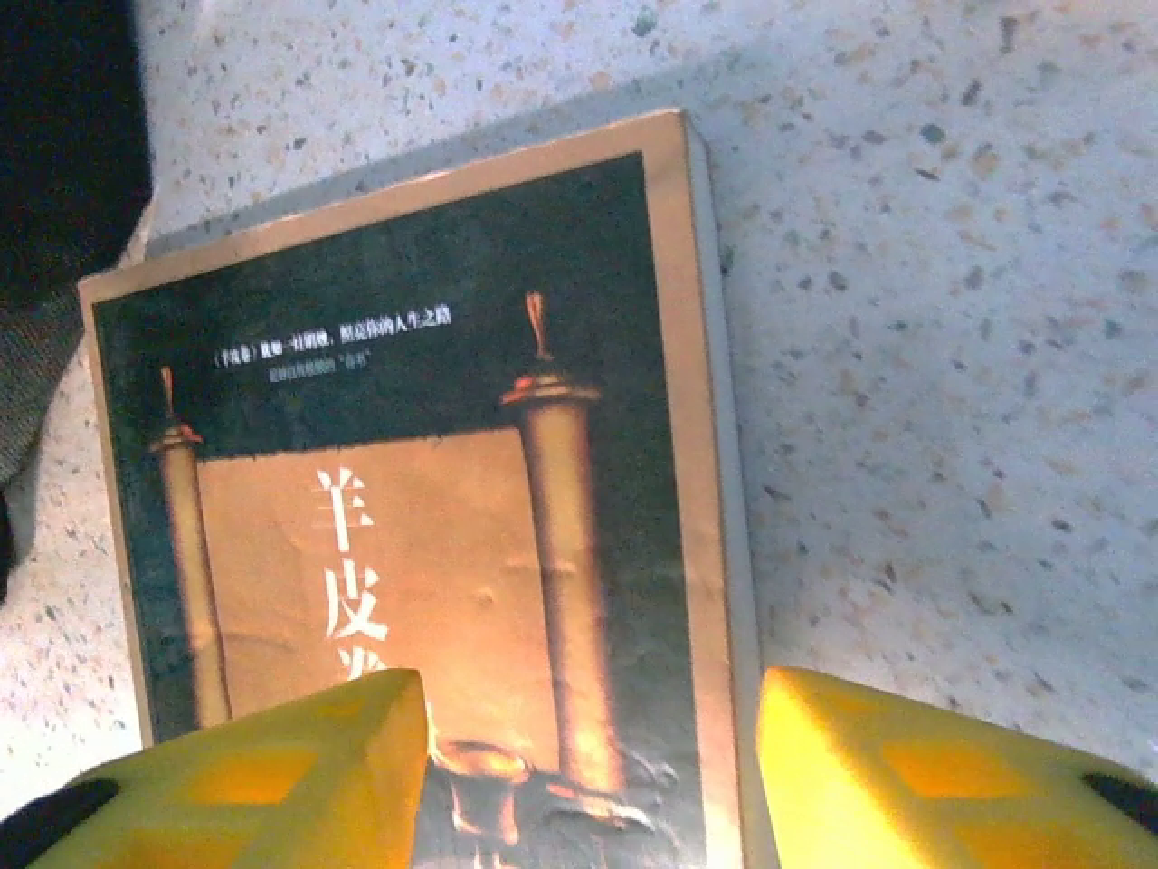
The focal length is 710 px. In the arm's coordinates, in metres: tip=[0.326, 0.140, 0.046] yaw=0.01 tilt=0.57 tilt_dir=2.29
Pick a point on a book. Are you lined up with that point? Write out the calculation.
Book: pixel (420, 417)
Going straight down, the gripper lands at: (641, 656)
Offset right in the image ≈ -0.041 m
Offset up in the image ≈ 0.038 m
Image right, in the arm's axes = (cos(yaw), sin(yaw)) = (cos(0.01), sin(0.01)) = (1.000, 0.010)
Image up, in the arm's axes = (-sin(yaw), cos(yaw)) = (-0.010, 1.000)
Move = offset right × image right + offset up × image up = -0.041 × (1.000, 0.010) + 0.038 × (-0.010, 1.000) = (-0.041, 0.038) m
New position = tip + move = (0.326, 0.140) + (-0.041, 0.038) = (0.285, 0.178) m
Length of the move = √((-0.041)² + 0.038²) = 0.056 m
Lined up (within 0.02 m)? 0.056 ≥ 0.02, so no
